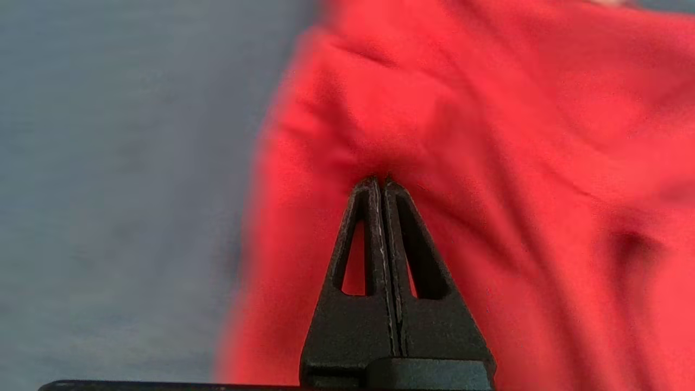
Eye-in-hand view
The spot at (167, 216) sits 12.7 cm from the camera.
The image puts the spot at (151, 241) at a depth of 12.5 cm.
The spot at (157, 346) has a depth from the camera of 12.2 cm.
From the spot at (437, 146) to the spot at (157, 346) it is 12.3 cm.
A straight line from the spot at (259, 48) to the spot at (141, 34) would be 4.3 cm long.
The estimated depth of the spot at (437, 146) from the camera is 13.2 cm.
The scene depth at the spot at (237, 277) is 12.7 cm.
